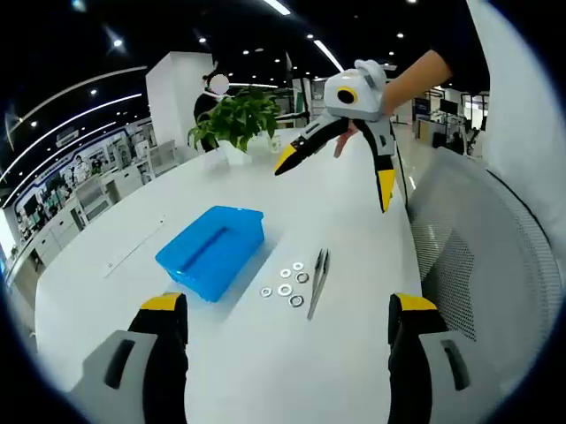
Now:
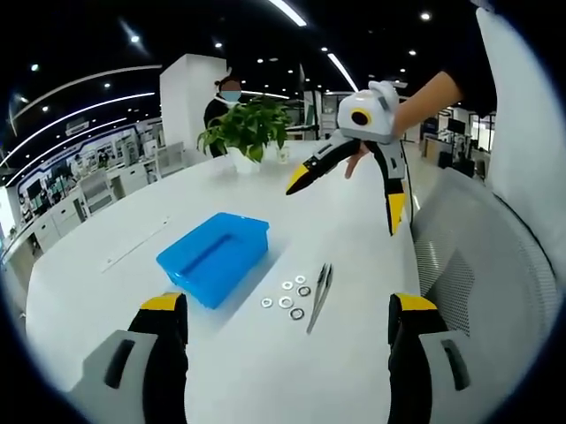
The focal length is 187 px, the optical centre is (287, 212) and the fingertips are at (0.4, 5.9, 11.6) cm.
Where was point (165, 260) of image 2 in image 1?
[164, 258]
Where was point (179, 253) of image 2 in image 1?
[178, 250]
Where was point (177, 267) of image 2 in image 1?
[176, 264]
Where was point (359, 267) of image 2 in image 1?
[356, 250]
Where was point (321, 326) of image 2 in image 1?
[321, 312]
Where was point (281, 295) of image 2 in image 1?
[280, 283]
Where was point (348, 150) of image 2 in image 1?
[337, 129]
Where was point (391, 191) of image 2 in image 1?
[381, 167]
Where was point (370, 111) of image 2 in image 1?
[356, 89]
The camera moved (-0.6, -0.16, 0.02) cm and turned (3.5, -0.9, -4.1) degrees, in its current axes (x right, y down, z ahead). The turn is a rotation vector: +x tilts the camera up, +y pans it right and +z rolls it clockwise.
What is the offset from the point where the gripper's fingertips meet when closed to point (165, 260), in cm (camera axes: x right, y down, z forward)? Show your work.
Same point in image 1: (164, 258)
Lens distortion: too large to triangulate
Depth ≈ 24.9 cm
Right of the camera ≈ -19.6 cm
Down from the camera ≈ 7.7 cm
From the fingertips = (right, down, depth) - fingertips = (-19.6, 7.7, 24.9) - (0.4, 5.9, 11.6) = (-20.0, 1.8, 13.3) cm
Would the fingertips close on that exact spot? no
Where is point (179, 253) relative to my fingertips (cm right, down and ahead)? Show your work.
Same point in image 1: (178, 250)
Lens distortion: too large to triangulate
Depth ≈ 27.6 cm
Right of the camera ≈ -18.3 cm
Down from the camera ≈ 7.1 cm
From the fingertips = (right, down, depth) - fingertips = (-18.3, 7.1, 27.6) - (0.4, 5.9, 11.6) = (-18.7, 1.2, 16.0) cm
Would the fingertips close on that exact spot? no
